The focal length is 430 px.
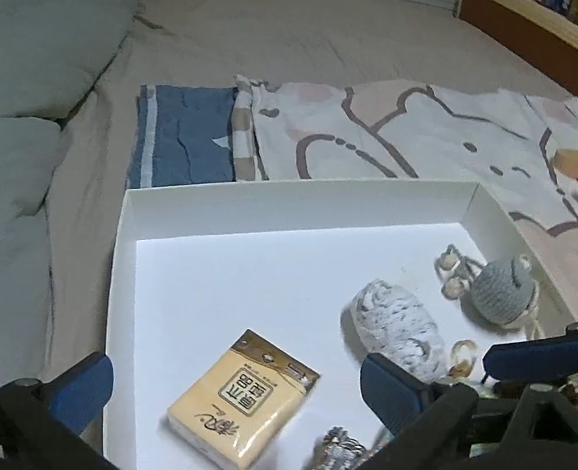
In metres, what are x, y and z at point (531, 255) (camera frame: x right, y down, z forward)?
(0.201, 0.014, 0.318)

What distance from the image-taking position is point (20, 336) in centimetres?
23.9

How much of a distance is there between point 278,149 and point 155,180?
5.05 inches

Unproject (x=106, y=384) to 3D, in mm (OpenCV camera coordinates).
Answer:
(-58, 48, 125)

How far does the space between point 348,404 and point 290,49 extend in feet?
1.978

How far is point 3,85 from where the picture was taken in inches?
12.85

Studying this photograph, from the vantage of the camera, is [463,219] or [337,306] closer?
[337,306]

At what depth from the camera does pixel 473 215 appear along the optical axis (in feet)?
1.273

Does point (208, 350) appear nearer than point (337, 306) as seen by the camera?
Yes

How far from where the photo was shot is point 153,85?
0.526m

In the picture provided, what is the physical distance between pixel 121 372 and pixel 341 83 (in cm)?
51.5

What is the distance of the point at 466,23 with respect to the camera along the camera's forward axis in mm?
1020

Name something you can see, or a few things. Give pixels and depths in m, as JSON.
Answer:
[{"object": "shallow white cardboard tray", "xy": [298, 205], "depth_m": 0.350}, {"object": "tan tissue packet", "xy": [243, 401], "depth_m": 0.221}]

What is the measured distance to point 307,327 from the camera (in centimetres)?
29.4

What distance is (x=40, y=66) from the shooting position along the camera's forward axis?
1.292 ft

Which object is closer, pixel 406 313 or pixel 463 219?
pixel 406 313

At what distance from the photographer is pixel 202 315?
0.291 meters

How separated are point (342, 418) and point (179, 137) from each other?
333 millimetres
